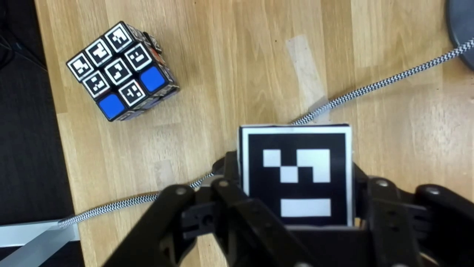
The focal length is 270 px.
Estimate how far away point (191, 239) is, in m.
0.117
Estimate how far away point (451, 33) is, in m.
0.239
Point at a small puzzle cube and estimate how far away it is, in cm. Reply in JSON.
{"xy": [119, 68], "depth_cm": 19.8}
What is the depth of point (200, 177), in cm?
26.5
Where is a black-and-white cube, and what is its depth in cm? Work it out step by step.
Position in the image: (295, 157)
Edges: (242, 176), (352, 175)
Span in the image = √((352 − 242)² + (176 − 175)²) = 110 px
Actual span ≈ 5.5 cm
Depth = focal length × actual span / span in the image = 270 × 5.5 / 110 = 13.5 cm
